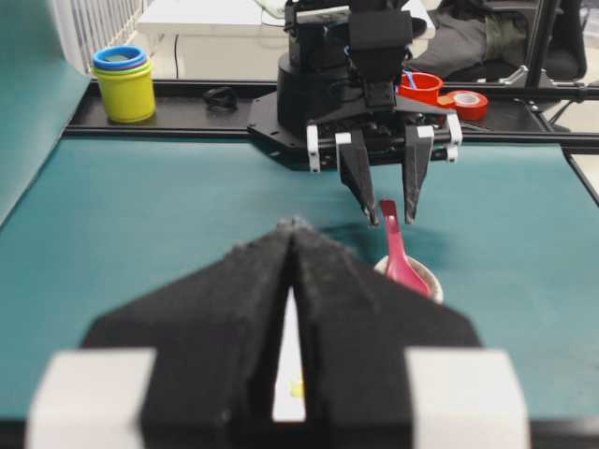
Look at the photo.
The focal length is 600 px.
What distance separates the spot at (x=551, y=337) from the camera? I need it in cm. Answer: In this image, the depth of the spot at (x=551, y=337) is roughly 49.9 cm.
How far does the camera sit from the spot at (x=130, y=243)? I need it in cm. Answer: In this image, the depth of the spot at (x=130, y=243) is roughly 60.9 cm.
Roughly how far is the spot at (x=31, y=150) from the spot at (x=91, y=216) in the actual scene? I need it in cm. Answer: The spot at (x=31, y=150) and the spot at (x=91, y=216) sit about 15.4 cm from each other.
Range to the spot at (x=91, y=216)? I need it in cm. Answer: Along the camera's viewing axis, the spot at (x=91, y=216) is 65.0 cm out.
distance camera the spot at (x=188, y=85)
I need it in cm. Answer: Along the camera's viewing axis, the spot at (x=188, y=85) is 93.4 cm out.
